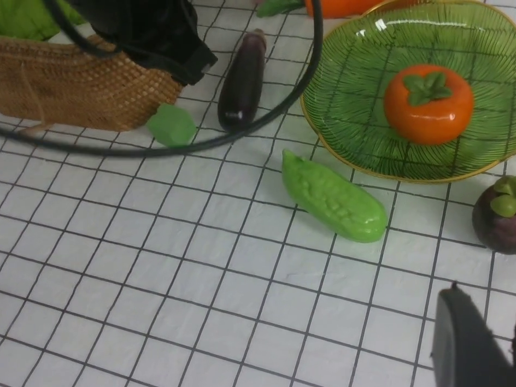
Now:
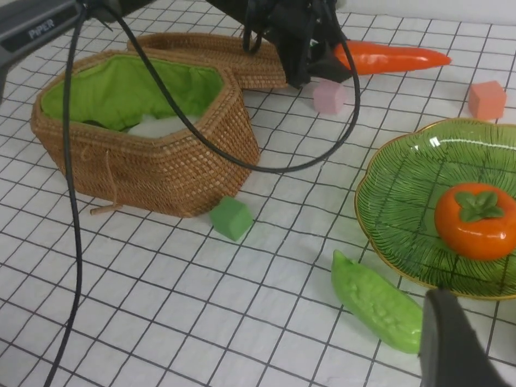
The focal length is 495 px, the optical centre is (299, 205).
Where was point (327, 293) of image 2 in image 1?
[280, 194]
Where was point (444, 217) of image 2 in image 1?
[392, 104]
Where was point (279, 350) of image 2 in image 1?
[236, 254]
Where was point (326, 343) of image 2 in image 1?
[283, 242]
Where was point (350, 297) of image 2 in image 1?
[302, 194]
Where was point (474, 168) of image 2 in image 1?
[423, 50]
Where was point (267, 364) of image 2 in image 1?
[225, 268]
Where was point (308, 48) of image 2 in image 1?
out of view
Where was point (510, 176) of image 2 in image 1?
[459, 56]
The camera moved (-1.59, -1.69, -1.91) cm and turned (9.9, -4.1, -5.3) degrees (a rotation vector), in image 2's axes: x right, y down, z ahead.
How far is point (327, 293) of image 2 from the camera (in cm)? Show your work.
Match in image 1: (280, 194)
Lens distortion: small
Corrected for the turn = (280, 194) rotated by (-9.9, 4.1, 5.3) degrees = (313, 280)
Parallax in x = 313 - 327 = -14 px
Pixels from centre = 313 - 299 = 14 px
Depth = (focal length × move right - pixels from centre × move ahead) / parallax = (495 × (-1.59) - 14 × (-1.91)) / (-14) = (-787.05 - (-26.74)) / (-14) = -760.31 / (-14) = 54.3 cm
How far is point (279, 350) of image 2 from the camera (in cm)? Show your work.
Match in image 1: (236, 254)
Lens distortion: small
Corrected for the turn = (236, 254) rotated by (-9.9, 4.1, 5.3) degrees = (262, 337)
Parallax in x = 262 - 279 = -17 px
Pixels from centre = 262 - 299 = -37 px
Depth = (focal length × move right - pixels from centre × move ahead) / parallax = (495 × (-1.59) - (-37) × (-1.91)) / (-17) = (-787.05 - 70.67) / (-17) = -857.72 / (-17) = 50.5 cm
